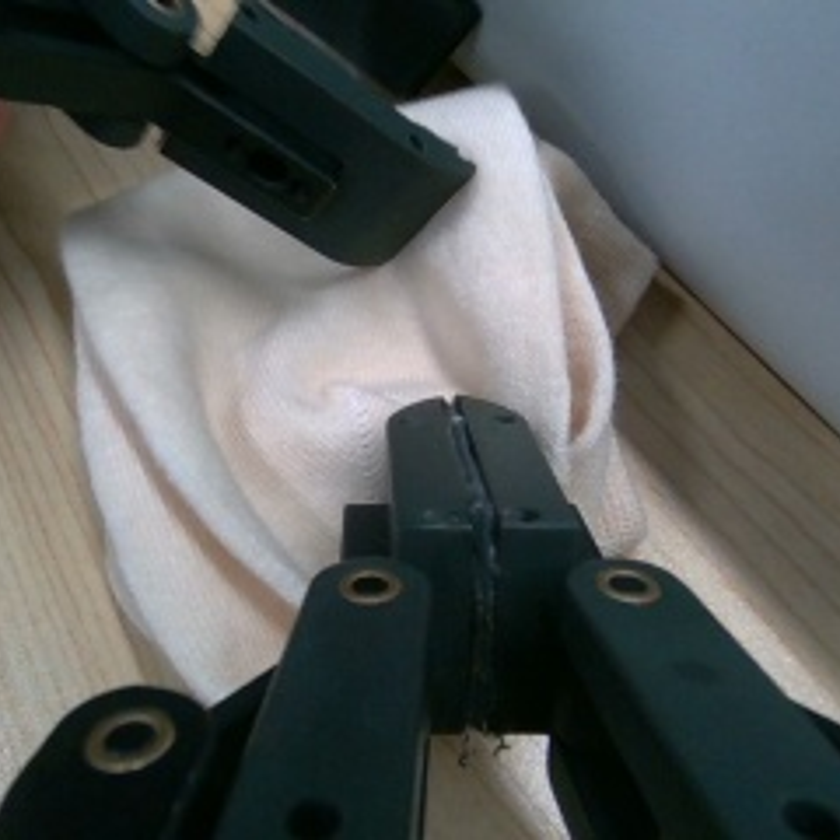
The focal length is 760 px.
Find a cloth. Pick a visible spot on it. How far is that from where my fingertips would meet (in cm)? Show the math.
Where the fingertips would meet: pixel (444, 463), depth ≈ 11.2 cm
Cloth: pixel (257, 348), depth ≈ 11.8 cm
Forward = object depth − fingertip depth = 11.8 − 11.2 = 0.6 cm
Right of the fingertips ≈ -2.8 cm
Down from the fingertips ≈ -1.8 cm
Distance = √(forward² + right² + down²) = √(0.6² + (-2.8)² + (-1.8)²) = 3.4 cm
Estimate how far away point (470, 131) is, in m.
0.108
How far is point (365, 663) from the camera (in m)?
0.057
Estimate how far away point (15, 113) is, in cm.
18.1
